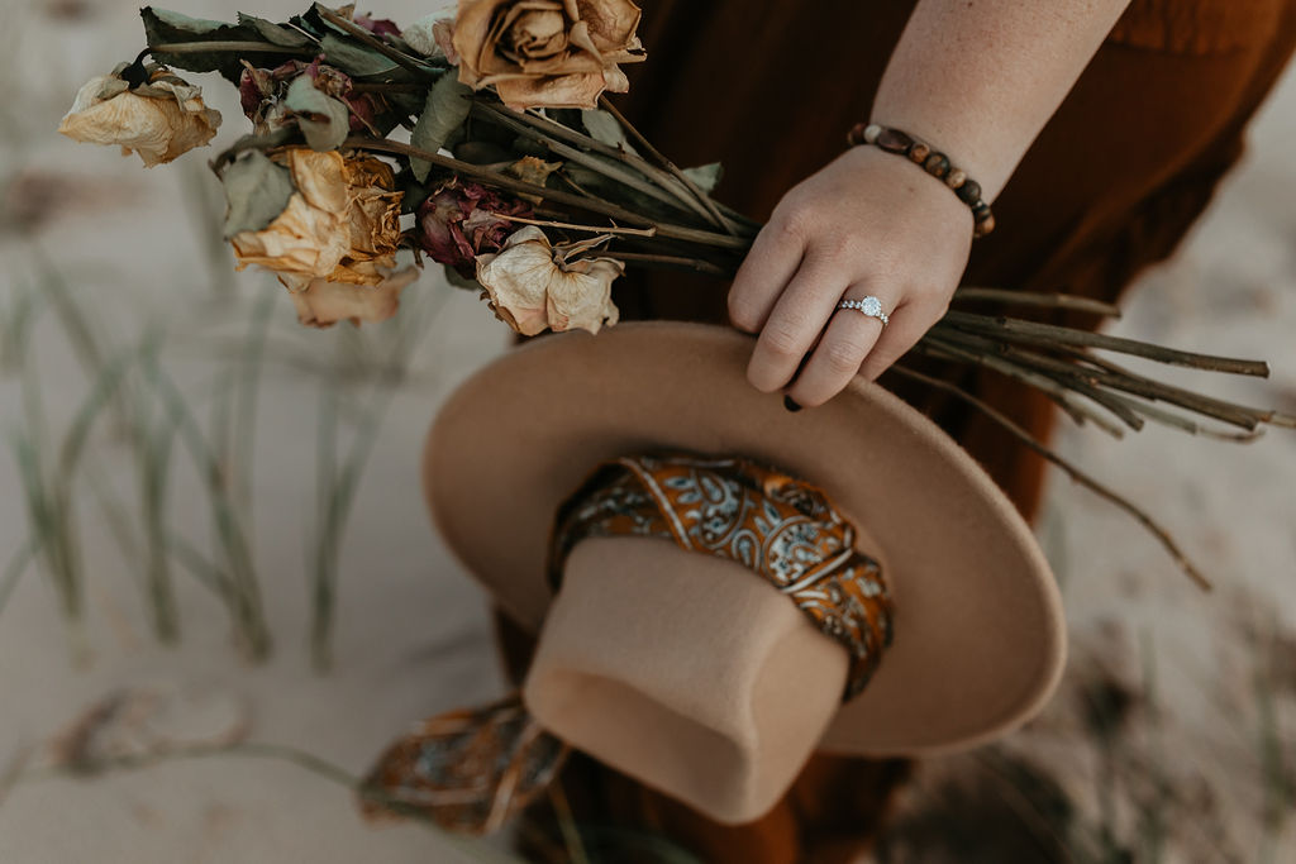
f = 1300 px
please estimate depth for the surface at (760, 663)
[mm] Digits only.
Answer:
643
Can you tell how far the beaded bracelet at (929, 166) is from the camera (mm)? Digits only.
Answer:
602
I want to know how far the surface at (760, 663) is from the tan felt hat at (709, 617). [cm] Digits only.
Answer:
3.3
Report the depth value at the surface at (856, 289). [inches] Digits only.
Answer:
22.9
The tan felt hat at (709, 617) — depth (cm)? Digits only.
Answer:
65.1
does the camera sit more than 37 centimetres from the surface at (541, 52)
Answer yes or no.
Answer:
yes
